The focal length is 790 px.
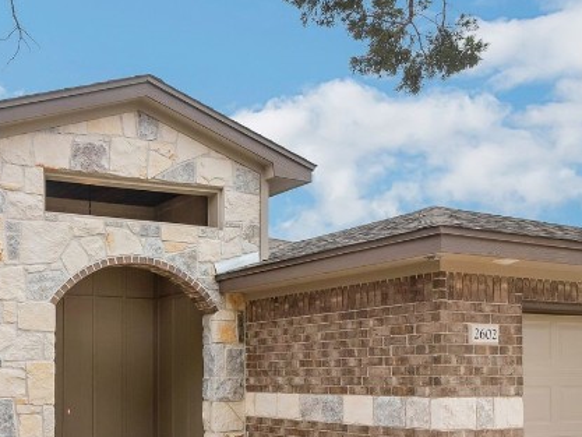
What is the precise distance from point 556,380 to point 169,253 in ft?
13.7

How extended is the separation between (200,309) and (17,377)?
2.35m

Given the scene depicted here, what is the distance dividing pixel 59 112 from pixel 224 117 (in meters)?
1.97

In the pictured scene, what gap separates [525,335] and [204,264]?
357 cm

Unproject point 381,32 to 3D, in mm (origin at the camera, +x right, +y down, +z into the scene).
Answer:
(688, -1468, 6921)

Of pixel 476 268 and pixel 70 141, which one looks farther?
pixel 70 141

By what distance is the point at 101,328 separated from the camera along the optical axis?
11339 mm

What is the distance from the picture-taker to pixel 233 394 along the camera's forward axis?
29.7ft

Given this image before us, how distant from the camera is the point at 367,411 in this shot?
7.29m

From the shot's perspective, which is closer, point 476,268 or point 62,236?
point 476,268

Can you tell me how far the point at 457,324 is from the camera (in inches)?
269

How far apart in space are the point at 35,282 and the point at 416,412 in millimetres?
4067

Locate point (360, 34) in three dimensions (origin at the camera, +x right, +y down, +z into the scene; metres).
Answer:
(0.53, -1.48, 6.97)

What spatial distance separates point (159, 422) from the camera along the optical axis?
11516mm

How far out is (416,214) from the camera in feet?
31.1

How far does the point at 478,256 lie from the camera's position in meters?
6.58

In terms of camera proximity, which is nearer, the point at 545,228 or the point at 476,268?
the point at 476,268

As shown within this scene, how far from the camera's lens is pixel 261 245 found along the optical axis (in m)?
9.69

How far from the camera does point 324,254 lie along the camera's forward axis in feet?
24.6

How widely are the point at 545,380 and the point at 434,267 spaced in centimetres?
169

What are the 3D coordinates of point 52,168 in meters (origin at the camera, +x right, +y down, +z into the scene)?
(-2.58, -0.54, 8.42)
